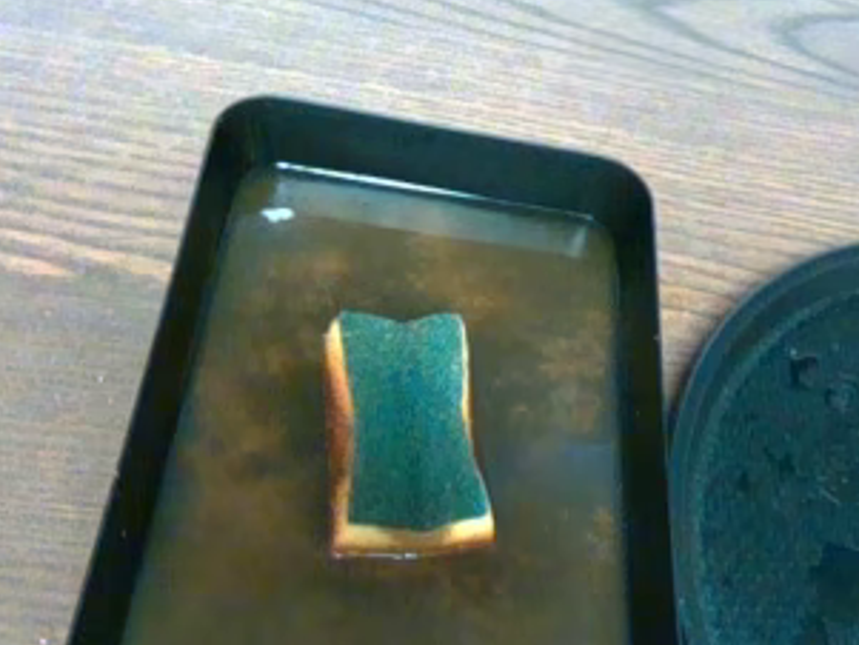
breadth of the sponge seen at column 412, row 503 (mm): 50
